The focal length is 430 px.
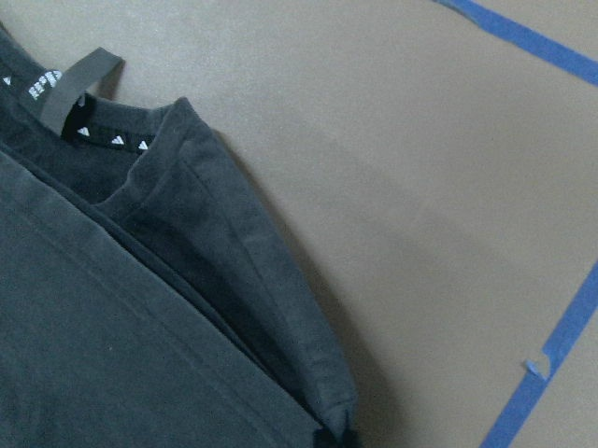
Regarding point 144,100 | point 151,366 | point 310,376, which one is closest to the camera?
point 310,376

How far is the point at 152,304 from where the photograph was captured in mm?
215

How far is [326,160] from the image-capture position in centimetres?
21.5

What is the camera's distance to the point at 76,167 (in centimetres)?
25.2

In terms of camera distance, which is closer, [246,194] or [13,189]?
[246,194]

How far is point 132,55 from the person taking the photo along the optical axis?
237 mm

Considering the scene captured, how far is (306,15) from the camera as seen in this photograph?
0.728ft

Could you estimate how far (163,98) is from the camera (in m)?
0.23

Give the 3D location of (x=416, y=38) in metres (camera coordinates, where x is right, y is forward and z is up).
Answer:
(0.057, 0.212, 0.090)

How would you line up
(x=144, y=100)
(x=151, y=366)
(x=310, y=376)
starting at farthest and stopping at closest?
(x=144, y=100) > (x=151, y=366) > (x=310, y=376)

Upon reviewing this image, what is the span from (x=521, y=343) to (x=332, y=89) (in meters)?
0.15

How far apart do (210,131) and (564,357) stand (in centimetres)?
19.7

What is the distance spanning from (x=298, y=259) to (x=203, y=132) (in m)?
0.08

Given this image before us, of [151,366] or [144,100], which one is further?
[144,100]

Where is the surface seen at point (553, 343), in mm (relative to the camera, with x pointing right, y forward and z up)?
(112, 191, -54)

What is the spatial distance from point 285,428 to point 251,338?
43 millimetres

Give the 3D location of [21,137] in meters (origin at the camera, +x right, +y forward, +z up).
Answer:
(-0.162, 0.251, 0.050)

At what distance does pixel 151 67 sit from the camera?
0.770 ft

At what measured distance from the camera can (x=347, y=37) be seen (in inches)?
8.56

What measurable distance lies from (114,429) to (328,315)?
12.3 cm

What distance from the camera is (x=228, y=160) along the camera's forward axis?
0.22m

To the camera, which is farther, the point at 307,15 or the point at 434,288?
the point at 307,15

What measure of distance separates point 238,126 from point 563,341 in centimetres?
18.3
